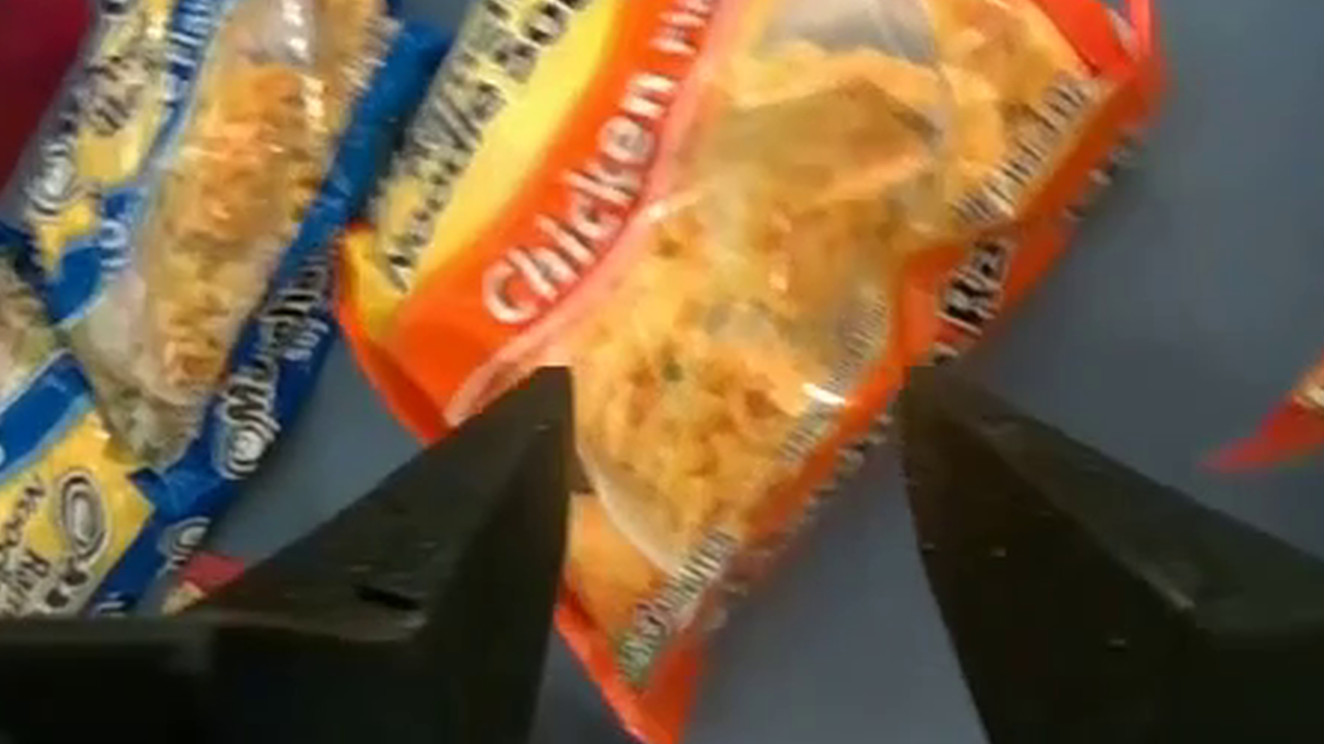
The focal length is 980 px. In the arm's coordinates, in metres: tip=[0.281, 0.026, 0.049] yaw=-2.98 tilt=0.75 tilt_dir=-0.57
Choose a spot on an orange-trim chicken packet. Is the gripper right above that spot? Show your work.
Orange-trim chicken packet: pixel (760, 233)
Going straight down, the gripper lands at: (866, 408)
Gap right in the picture: about -0.012 m
Gap up in the picture: about 0.024 m
Picture right, in the arm's axes = (cos(yaw), sin(yaw)) = (cos(-2.98), sin(-2.98)) = (-0.987, -0.161)
Picture up, in the arm's axes = (-sin(yaw), cos(yaw)) = (0.161, -0.987)
Move = gap right * picture right + gap up * picture up = -0.012 * (-0.987, -0.161) + 0.024 * (0.161, -0.987) = (0.016, -0.022) m
Goal = tip + move = (0.281, 0.026) + (0.016, -0.022) = (0.297, 0.004) m
Length of the move = sqrt(0.016^2 + (-0.022)^2) = 0.027 m
Lined up (within 0.02 m)? 0.027 >= 0.02, so no
